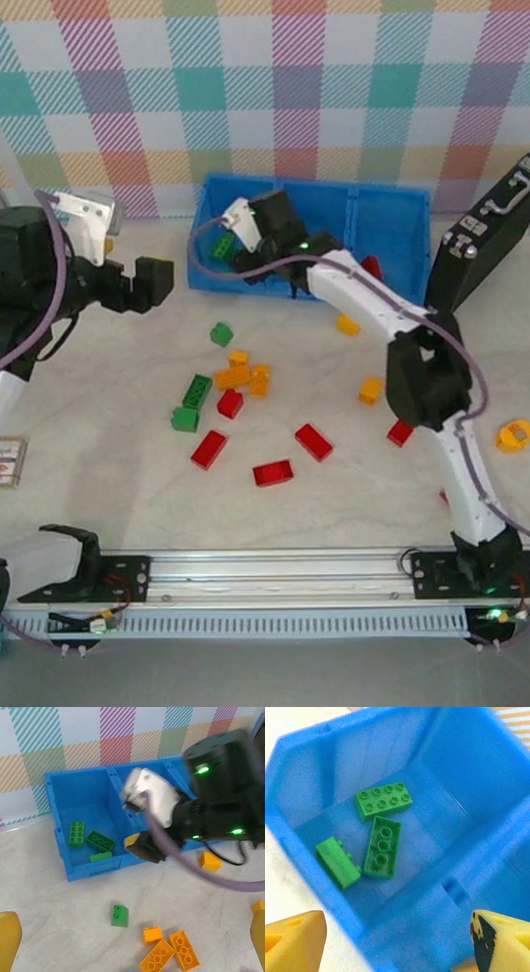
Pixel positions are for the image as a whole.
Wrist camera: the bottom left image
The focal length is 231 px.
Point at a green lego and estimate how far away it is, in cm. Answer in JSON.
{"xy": [119, 915], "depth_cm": 42.7}
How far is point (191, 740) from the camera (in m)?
0.68
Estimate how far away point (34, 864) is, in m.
0.50
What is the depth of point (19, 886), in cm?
46.8
